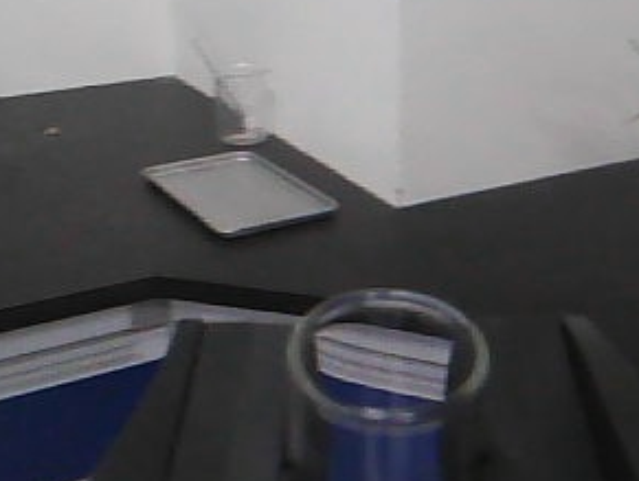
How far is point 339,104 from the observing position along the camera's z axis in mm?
1299

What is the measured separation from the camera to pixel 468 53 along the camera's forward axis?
1.194 m

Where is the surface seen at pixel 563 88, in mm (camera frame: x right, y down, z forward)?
(292, -180, 1276)

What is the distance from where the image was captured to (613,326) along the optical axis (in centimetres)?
94.4

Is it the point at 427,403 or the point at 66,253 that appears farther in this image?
the point at 66,253

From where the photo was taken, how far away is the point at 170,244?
1.128m

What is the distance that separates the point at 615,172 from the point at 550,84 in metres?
0.147

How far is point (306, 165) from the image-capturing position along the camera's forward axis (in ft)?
4.449

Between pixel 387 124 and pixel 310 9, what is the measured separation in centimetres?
21.1

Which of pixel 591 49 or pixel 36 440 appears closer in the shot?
pixel 36 440

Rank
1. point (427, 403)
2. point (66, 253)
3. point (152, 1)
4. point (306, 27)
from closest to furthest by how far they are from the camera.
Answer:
point (427, 403) < point (66, 253) < point (306, 27) < point (152, 1)

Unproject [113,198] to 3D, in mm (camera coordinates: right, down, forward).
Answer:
(-236, -48, 1260)

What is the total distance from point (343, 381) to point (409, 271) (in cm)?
95.2

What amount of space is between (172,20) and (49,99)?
247mm

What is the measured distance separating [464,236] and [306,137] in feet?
1.110

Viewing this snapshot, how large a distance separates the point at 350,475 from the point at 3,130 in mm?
1494

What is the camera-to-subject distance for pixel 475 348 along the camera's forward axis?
10.7 cm

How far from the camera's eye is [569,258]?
1.079 m

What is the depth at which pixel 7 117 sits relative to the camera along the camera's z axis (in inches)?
62.44

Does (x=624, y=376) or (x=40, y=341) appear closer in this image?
(x=624, y=376)

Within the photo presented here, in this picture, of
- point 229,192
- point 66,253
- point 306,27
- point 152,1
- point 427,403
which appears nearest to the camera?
point 427,403

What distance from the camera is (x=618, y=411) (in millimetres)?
96

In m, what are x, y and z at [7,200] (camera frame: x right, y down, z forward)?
(-0.353, -0.046, 1.259)
